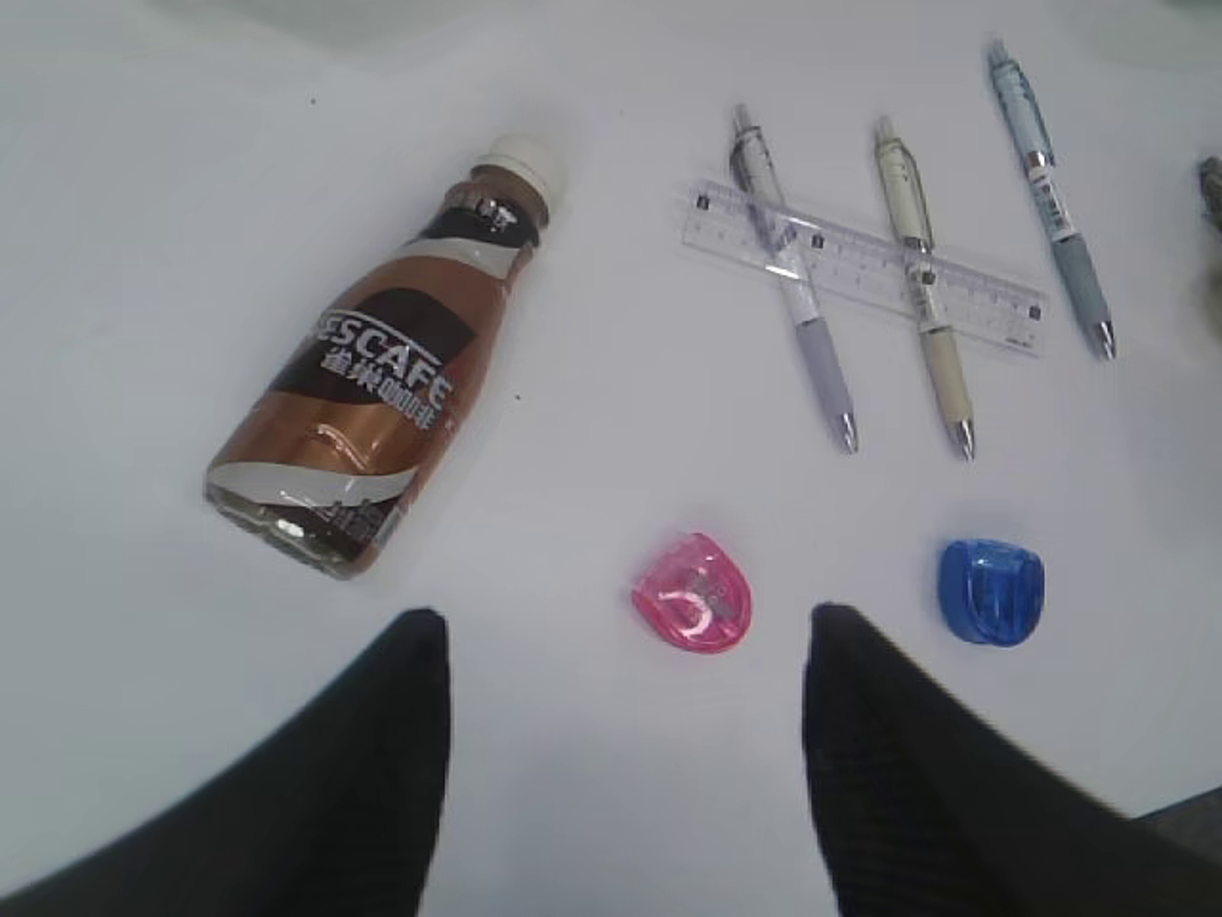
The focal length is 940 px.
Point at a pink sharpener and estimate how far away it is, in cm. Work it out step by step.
Position in the image: (692, 593)
Endpoints: (655, 558), (738, 641)
Span in pixels = √((738 − 655)² + (641 − 558)²) = 117 px
Actual span ≈ 4.2 cm
Depth = focal length × actual span / span in pixels = 940 × 4.2 / 117 = 33.7 cm
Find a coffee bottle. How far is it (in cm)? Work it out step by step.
Position in the image: (392, 373)
Endpoints: (336, 300), (477, 393)
Span in pixels = √((477 − 336)² + (393 − 300)²) = 169 px
Actual span ≈ 5.3 cm
Depth = focal length × actual span / span in pixels = 940 × 5.3 / 169 = 29.5 cm
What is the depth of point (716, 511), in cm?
36.4
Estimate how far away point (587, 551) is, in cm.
35.0
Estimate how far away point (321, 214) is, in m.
0.347
